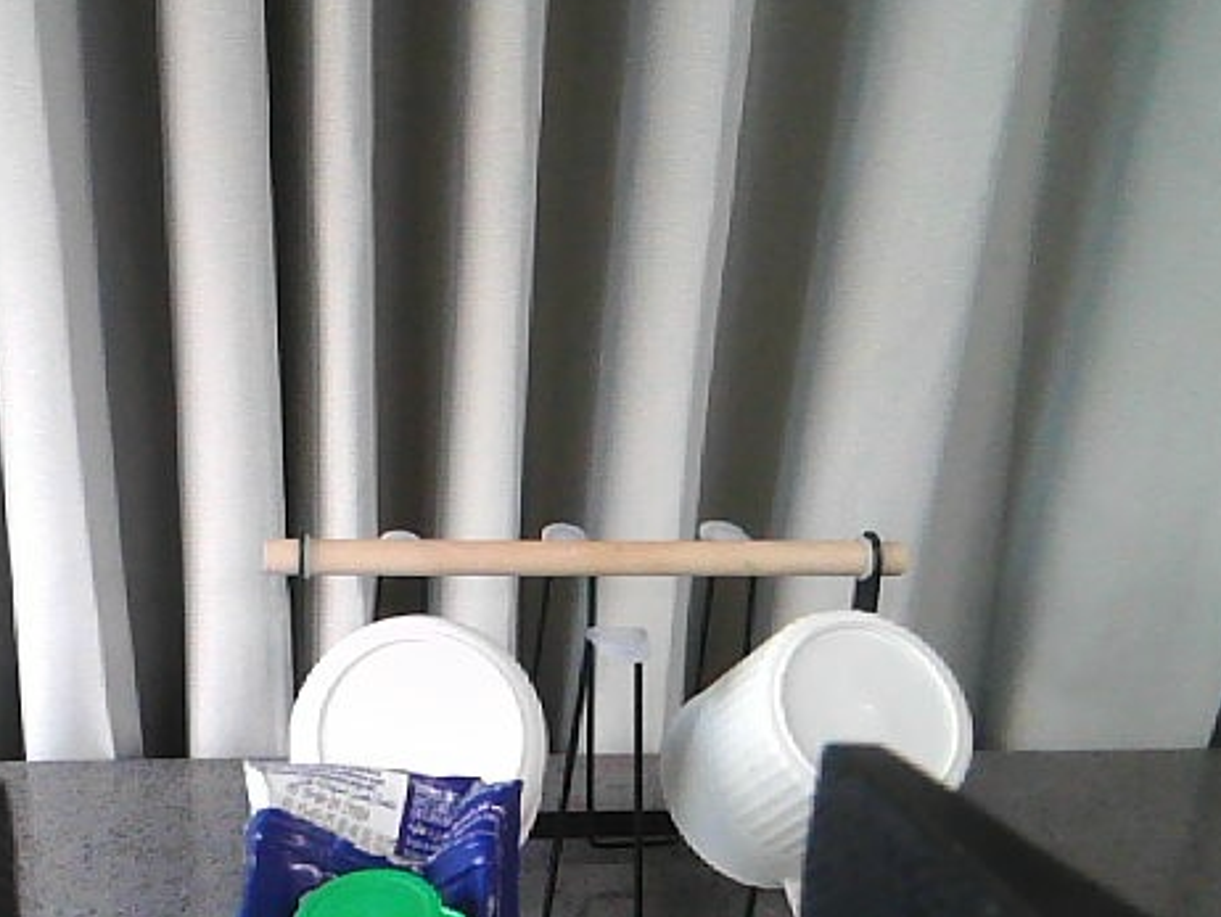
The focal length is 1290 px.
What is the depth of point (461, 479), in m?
0.629
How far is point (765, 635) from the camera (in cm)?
69.5
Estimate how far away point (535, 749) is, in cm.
43.0
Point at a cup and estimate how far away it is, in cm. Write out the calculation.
Pixel: (839, 675)
Endpoints: (691, 848), (935, 652)
Span in pixels = √((935 − 691)² + (848 − 652)²) = 313 px
Actual span ≈ 11.9 cm
Distance = focal length × actual span ÷ span in pixels = 1290 × 11.9 ÷ 313 = 49.0 cm
